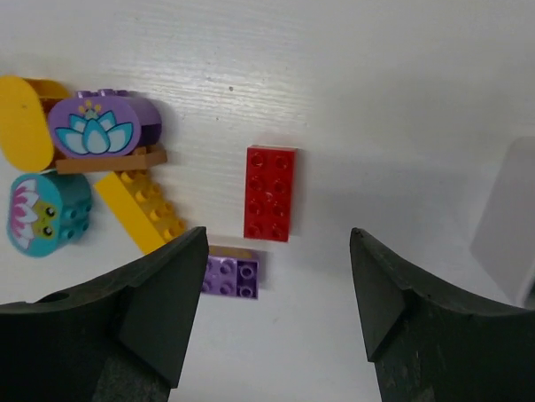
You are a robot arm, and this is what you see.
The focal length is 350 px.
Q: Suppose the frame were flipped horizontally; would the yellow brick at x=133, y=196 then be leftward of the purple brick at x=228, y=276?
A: No
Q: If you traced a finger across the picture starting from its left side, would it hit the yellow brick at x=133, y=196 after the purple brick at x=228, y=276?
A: No
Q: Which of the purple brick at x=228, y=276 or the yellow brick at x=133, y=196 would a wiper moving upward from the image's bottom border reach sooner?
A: The purple brick
